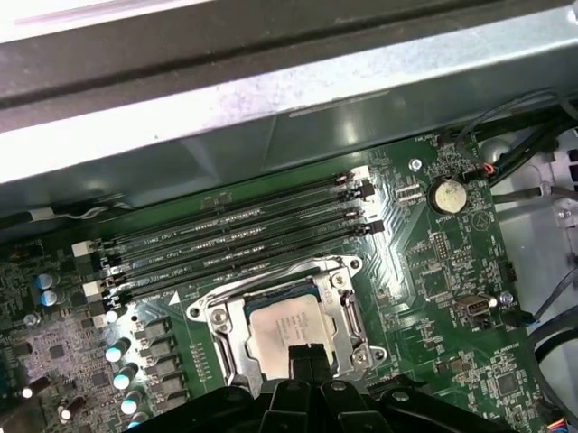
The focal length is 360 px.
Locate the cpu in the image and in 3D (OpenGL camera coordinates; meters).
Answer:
(286, 327), at (0.000, -0.059, -0.196)

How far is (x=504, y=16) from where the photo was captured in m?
0.06

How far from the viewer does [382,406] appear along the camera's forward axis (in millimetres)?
102

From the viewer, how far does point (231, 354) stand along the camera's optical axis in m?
0.20

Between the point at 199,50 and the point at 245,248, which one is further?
the point at 245,248

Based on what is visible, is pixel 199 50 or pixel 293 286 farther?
pixel 293 286

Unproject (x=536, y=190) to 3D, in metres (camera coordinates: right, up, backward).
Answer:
(0.168, 0.020, -0.238)

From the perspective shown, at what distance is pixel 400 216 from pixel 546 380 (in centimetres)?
15.5

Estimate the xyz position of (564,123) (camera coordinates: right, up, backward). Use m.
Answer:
(0.177, 0.062, -0.225)

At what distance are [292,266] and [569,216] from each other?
19.2cm

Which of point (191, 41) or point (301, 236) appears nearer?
point (191, 41)

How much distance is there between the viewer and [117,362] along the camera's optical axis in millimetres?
192

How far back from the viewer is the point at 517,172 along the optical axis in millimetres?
241

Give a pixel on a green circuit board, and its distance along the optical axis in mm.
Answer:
[433, 271], 215 mm

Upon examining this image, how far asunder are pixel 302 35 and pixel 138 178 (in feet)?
0.33

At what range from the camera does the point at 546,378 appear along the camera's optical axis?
238mm

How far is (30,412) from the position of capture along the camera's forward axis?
0.593 ft

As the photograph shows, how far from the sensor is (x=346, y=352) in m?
0.20

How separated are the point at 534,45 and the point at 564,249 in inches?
9.35
